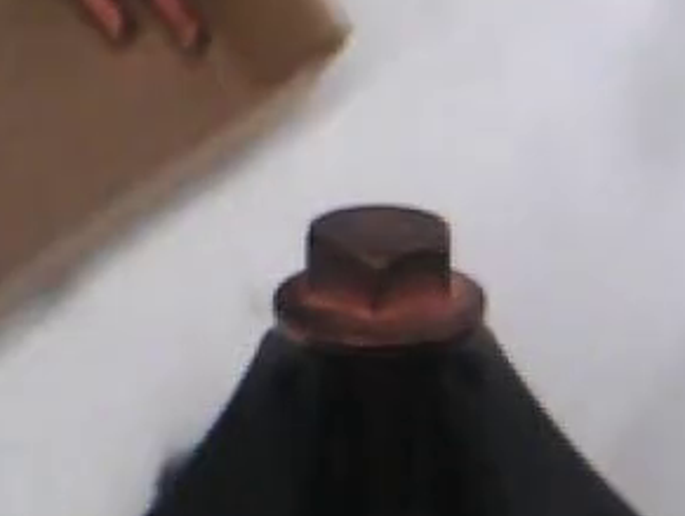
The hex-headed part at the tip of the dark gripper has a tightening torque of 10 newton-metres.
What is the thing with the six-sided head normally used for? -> It is normally used to fasten parts together by being tightened with a wrench or socket.
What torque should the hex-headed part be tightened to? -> It should be tightened to 10 newton-metres.
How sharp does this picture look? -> Soft and rather blurry
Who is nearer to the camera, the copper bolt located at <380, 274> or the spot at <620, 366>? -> the copper bolt located at <380, 274>
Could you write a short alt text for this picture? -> A reddish-brown hex-head flange bolt sits at the tip of a dark gripper, with a cardboard box on a pale surface behind it.
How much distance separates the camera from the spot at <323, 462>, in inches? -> approx. 4.0 inches
